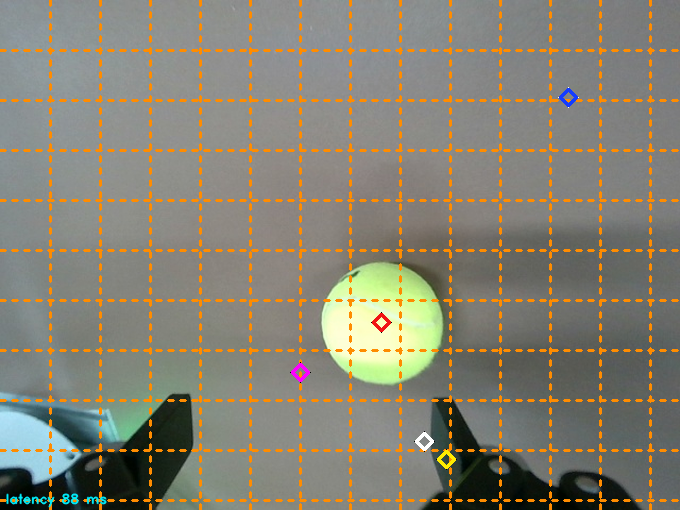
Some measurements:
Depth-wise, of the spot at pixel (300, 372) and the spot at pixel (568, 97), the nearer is the spot at pixel (568, 97).
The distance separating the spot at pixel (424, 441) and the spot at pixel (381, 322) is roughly 15.2 cm.
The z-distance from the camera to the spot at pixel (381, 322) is 18.5 cm.
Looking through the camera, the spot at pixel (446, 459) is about 12.7 cm away.
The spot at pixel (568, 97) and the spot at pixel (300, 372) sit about 23.9 cm from each other.
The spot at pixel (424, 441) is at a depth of 29.0 cm.
